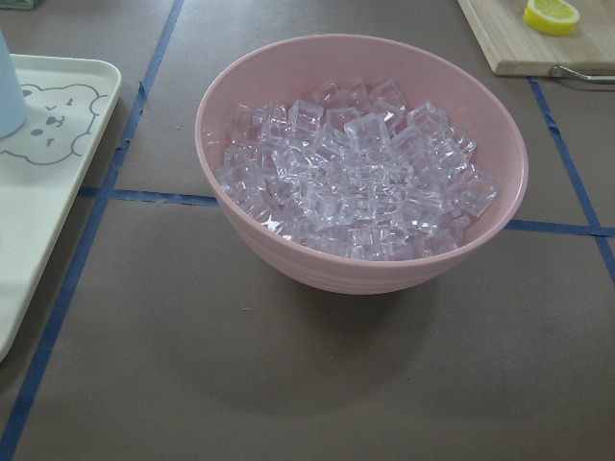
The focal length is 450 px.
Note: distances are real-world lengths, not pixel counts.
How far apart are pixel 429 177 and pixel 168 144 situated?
22.2 cm

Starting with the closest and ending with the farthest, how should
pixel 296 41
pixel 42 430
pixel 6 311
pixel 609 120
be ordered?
pixel 42 430 < pixel 6 311 < pixel 296 41 < pixel 609 120

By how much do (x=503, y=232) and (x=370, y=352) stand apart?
15.6 cm

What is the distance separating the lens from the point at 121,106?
1.347 feet

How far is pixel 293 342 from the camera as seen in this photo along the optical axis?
0.291 meters

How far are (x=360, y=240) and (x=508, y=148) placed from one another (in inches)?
4.61

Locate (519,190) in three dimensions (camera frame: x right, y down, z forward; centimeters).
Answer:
(12.1, -2.4, 25.5)

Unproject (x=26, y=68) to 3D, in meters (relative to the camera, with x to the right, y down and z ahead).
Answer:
(-0.270, -0.157, 0.426)

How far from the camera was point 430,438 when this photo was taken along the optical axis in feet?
0.864

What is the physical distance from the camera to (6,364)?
268 millimetres

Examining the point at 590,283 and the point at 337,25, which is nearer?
the point at 590,283

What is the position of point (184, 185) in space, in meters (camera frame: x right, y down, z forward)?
(-0.099, -0.038, 0.361)

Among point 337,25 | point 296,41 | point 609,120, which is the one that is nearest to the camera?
point 296,41

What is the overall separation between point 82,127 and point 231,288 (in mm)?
208

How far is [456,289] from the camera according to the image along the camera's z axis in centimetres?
32.5

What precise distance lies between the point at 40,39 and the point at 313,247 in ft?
1.325

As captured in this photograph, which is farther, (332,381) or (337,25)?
(337,25)

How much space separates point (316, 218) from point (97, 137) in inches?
8.40

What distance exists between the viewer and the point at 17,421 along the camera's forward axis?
0.822 feet

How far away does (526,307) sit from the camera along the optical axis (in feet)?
1.050

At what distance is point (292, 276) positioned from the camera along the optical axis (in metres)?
0.259

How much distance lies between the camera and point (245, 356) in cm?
28.3

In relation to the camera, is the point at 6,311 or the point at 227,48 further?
the point at 227,48
